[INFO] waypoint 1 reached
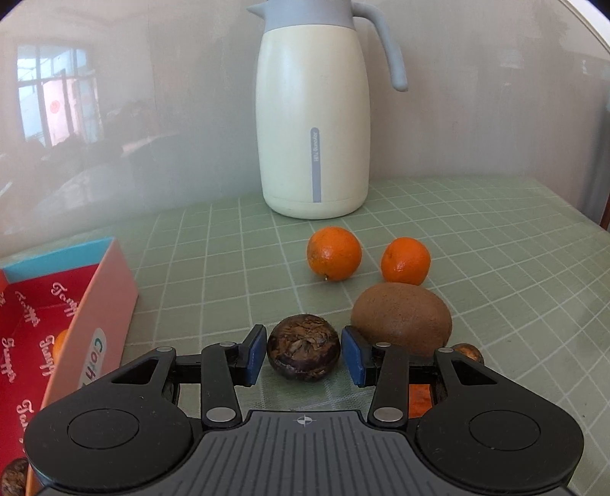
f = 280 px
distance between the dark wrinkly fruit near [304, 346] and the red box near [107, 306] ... 5.3 inches
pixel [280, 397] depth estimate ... 5.8 inches
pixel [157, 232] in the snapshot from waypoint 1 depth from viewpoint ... 12.1 inches
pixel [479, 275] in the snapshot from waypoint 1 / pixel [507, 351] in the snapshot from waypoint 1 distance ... 3.4 inches
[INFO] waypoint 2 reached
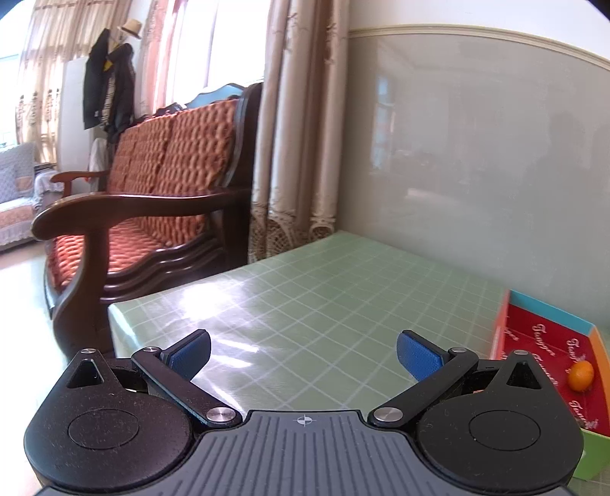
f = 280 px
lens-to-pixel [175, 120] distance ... 38.6 inches
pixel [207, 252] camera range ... 29.8 inches
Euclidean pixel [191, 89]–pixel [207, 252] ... 42.4 inches
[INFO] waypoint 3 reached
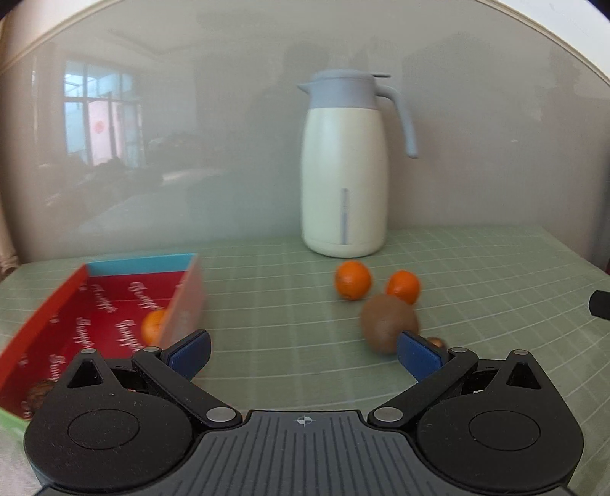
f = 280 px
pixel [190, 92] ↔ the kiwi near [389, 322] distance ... 18.2 inches
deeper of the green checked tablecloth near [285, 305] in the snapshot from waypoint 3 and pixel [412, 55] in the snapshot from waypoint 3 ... pixel [412, 55] in the snapshot from waypoint 3
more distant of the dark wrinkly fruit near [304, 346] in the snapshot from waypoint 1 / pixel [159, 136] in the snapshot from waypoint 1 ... pixel [159, 136] in the snapshot from waypoint 1
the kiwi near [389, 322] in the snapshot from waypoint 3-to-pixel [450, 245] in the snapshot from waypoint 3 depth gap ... 8.1 inches
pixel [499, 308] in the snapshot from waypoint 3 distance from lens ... 10.8 inches
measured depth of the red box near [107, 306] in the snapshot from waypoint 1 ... 6.2 inches
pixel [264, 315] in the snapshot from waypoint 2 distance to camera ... 13.0 inches
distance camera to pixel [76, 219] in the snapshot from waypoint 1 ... 13.8 inches
